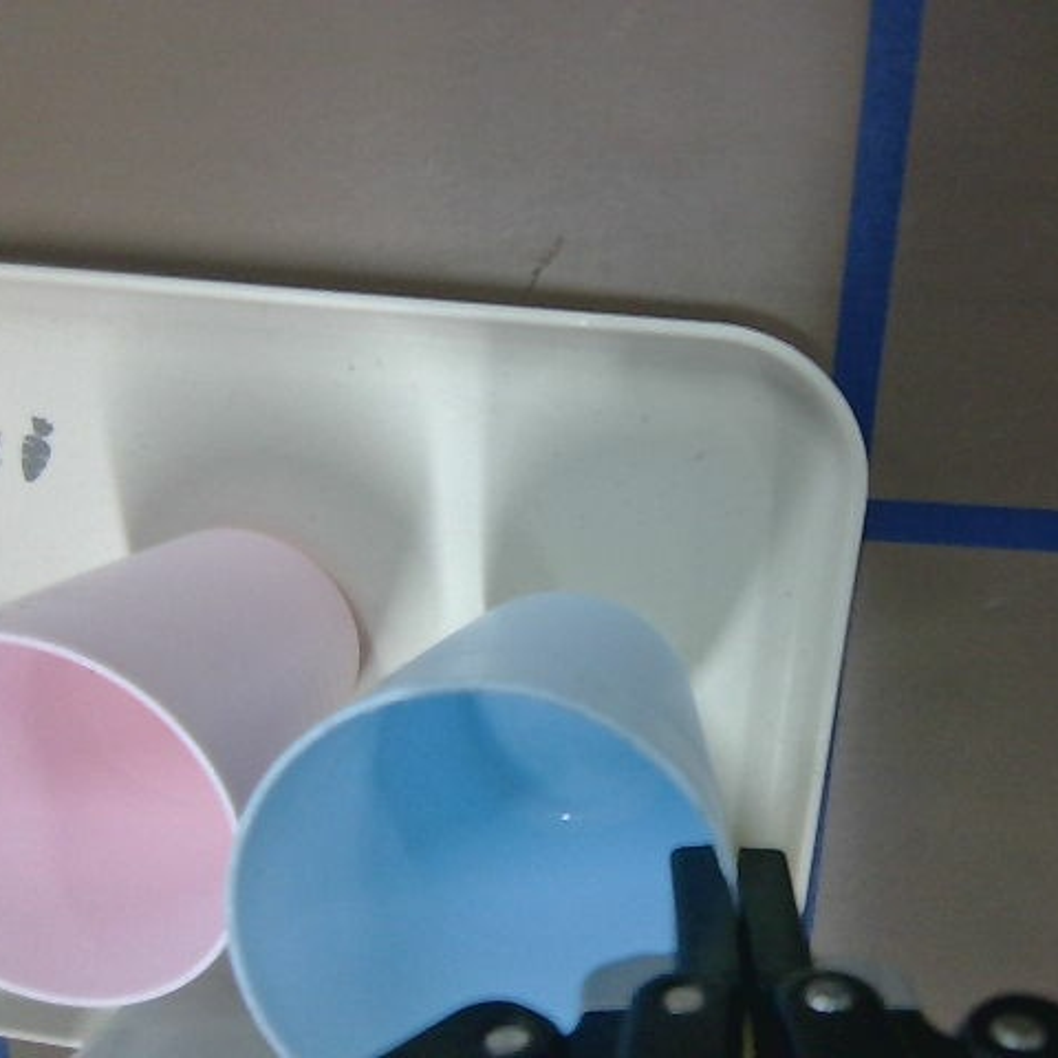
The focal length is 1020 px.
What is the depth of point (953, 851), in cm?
26.0
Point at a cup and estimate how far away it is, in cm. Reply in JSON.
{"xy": [109, 660], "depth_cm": 16.5}
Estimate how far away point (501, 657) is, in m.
0.171
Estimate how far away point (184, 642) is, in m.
0.183
